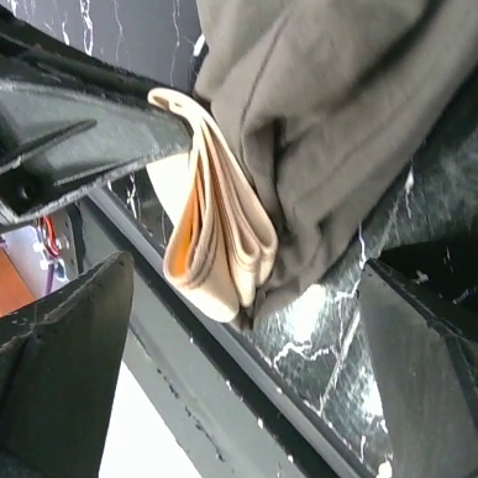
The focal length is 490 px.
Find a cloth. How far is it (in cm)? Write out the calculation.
Pixel: (222, 243)
Endpoints: (196, 101), (231, 322)
Size in the image = √((231 − 196)² + (322 − 101)²) = 224 px
Physical size ≈ 7.9 cm
Distance = focal length × physical size ÷ size in the image = 490 × 7.9 ÷ 224 = 17.3 cm
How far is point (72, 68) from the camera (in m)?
0.175
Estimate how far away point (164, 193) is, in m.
0.192
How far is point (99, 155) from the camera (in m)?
0.181
